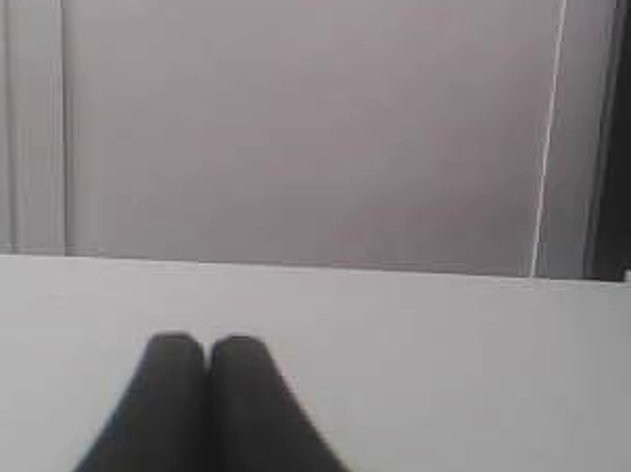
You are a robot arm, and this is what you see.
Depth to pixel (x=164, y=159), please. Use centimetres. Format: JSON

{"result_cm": 110.0}

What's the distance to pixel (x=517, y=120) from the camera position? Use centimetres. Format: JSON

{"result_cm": 113.7}

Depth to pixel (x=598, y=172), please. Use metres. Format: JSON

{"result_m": 1.152}

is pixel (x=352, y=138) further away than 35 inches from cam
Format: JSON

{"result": true}

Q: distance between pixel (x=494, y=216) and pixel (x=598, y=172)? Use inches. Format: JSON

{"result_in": 4.6}

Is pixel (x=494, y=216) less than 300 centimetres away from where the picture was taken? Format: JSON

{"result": true}

